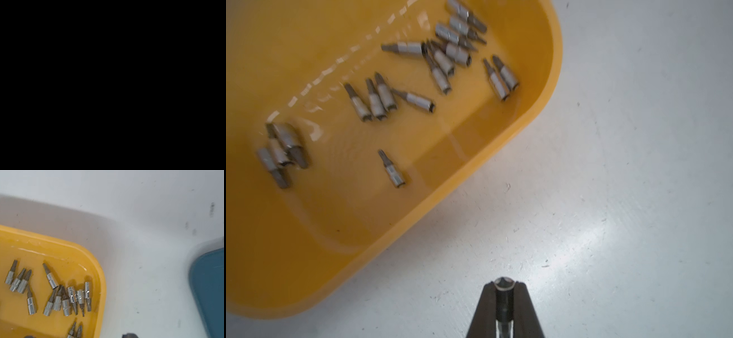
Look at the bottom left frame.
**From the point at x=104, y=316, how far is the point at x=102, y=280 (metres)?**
Just about 0.081 metres.

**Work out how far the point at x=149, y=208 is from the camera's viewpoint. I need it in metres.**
The point at x=149, y=208 sits about 0.302 metres away.

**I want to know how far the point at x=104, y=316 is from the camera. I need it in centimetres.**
Roughly 27.3 centimetres.

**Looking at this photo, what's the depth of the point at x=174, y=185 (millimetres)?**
Approximately 313 millimetres.

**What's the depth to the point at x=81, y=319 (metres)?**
I'd estimate 0.264 metres.

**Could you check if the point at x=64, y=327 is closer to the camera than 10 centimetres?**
No

